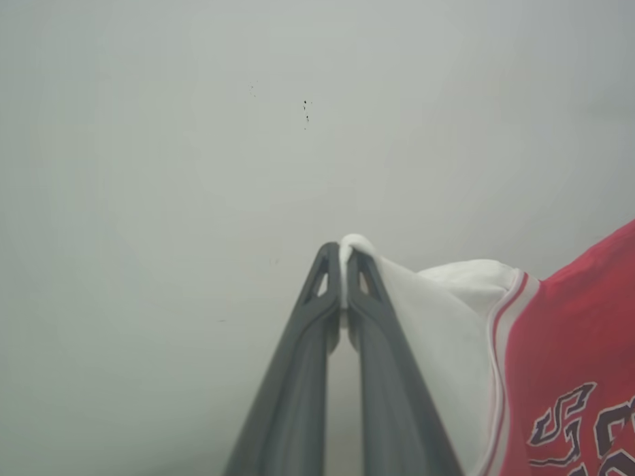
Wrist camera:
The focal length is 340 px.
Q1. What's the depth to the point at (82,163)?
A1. 22.4 in

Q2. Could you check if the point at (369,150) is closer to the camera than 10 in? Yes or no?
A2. No

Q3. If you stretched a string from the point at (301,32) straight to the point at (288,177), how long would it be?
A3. 10.1 in

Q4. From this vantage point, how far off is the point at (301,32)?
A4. 22.8 in

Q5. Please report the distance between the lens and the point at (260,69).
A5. 22.7 in

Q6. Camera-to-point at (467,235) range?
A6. 25.2 in

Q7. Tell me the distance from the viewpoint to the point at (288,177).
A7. 23.5 in

